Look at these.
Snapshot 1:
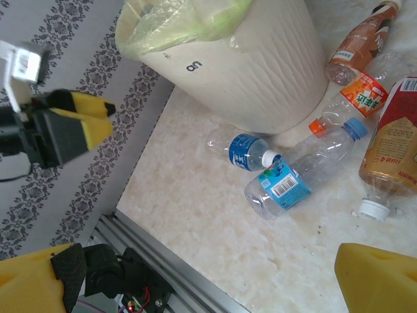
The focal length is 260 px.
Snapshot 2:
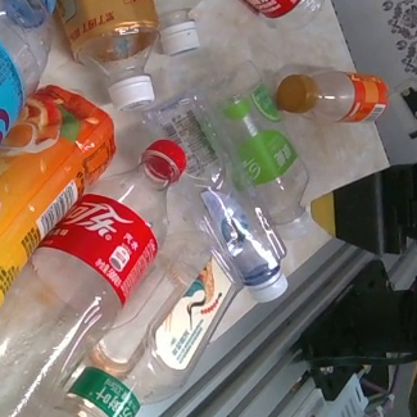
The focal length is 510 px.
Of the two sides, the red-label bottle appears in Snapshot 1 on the right.
